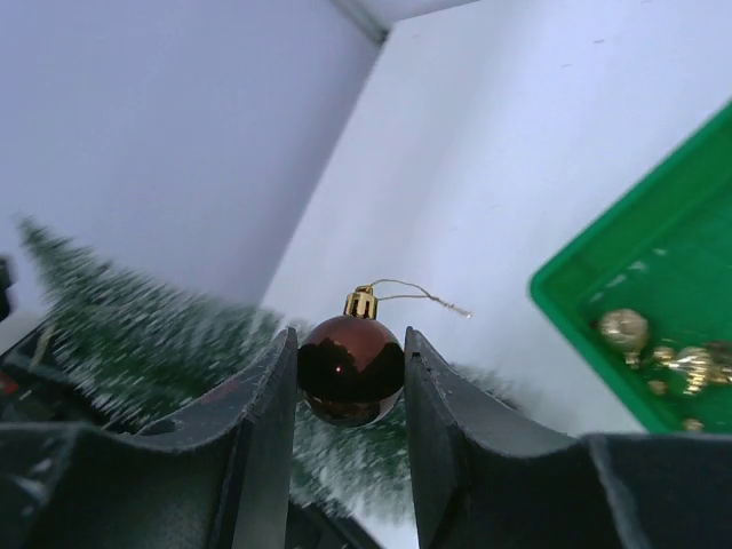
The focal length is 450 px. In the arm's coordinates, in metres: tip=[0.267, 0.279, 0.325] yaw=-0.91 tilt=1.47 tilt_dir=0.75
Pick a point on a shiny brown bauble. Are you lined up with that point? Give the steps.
Shiny brown bauble: at (349, 357)
Going straight down, the gripper lands at: (354, 339)
Offset right in the image ≈ 0.006 m
Offset up in the image ≈ -0.011 m
Image right, in the arm's axes = (cos(yaw), sin(yaw)) = (cos(-0.91), sin(-0.91)) = (0.614, -0.790)
Image up, in the arm's axes = (-sin(yaw), cos(yaw)) = (0.790, 0.614)
Move = offset right · image right + offset up · image up = 0.006 · (0.614, -0.790) + (-0.011) · (0.790, 0.614) = (-0.005, -0.011) m
Goal = tip + move = (0.267, 0.279) + (-0.005, -0.011) = (0.262, 0.268) m
Distance to move = √((-0.005)² + (-0.011)²) = 0.012 m
Lined up (within 0.02 m)? 0.012 < 0.02, so yes
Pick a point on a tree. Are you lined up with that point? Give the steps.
Tree: at (143, 345)
Going straight down, the gripper lands at: (354, 339)
Offset right in the image ≈ -0.159 m
Offset up in the image ≈ 0.040 m
Image right, in the arm's axes = (cos(yaw), sin(yaw)) = (cos(-0.91), sin(-0.91)) = (0.614, -0.790)
Image up, in the arm's axes = (-sin(yaw), cos(yaw)) = (0.790, 0.614)
Move = offset right · image right + offset up · image up = -0.159 · (0.614, -0.790) + 0.040 · (0.790, 0.614) = (-0.066, 0.150) m
Goal = tip + move = (0.267, 0.279) + (-0.066, 0.150) = (0.201, 0.429) m
Distance to move = √((-0.066)² + 0.150²) = 0.164 m
Lined up (within 0.02 m)? 0.164 ≥ 0.02, so no
